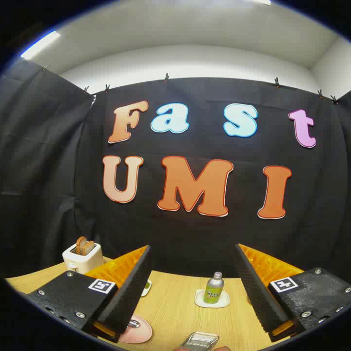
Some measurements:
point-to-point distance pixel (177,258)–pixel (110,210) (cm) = 51.1
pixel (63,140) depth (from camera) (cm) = 93.1
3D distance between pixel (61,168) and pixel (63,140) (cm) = 24.1
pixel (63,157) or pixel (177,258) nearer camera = pixel (177,258)
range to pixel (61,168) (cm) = 91.0
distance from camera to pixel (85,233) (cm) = 94.4
